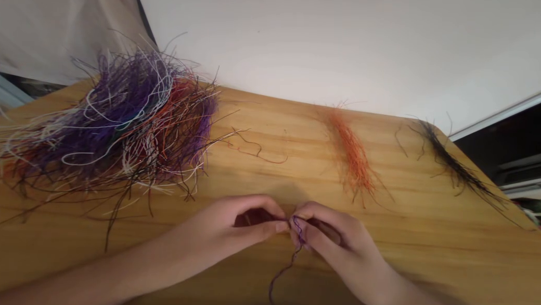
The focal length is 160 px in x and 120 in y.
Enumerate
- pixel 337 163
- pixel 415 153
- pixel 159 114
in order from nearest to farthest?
pixel 159 114 → pixel 337 163 → pixel 415 153

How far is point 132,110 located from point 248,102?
211mm

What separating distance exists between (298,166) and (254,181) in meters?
0.080

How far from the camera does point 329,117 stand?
0.389 m

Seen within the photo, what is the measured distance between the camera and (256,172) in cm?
25.0

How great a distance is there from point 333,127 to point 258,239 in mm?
324

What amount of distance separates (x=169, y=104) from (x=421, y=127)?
1.862ft

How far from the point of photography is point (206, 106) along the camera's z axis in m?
0.315

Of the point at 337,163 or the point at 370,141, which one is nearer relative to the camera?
the point at 337,163

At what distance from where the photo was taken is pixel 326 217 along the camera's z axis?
15.4 cm

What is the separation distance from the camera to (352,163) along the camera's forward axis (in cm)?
28.7

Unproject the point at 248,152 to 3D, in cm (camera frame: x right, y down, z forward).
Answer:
(-3.6, 0.0, 27.4)

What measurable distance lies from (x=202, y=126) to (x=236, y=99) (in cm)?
14.2

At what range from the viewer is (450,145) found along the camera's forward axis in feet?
1.195

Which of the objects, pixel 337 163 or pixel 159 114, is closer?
pixel 159 114

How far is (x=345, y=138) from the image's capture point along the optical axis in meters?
0.320

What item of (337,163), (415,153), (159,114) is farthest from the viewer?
(415,153)

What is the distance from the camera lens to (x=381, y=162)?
1.014ft

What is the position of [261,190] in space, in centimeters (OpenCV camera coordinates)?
(-1.3, 7.0, 23.1)

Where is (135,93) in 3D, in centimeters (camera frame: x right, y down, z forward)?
(-20.9, -12.1, 25.7)

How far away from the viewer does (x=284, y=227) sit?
0.158 m

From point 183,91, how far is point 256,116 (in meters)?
0.144
